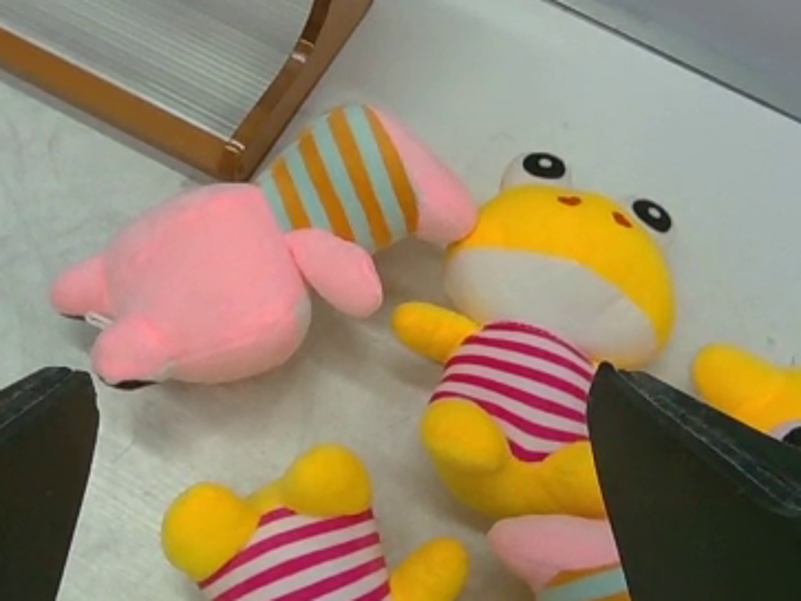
Which side border of the image, left or right, has less space between it and the pink toy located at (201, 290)? -> Left.
To move the pink toy away from the middle of the image, do I slide it left or right? -> Left.
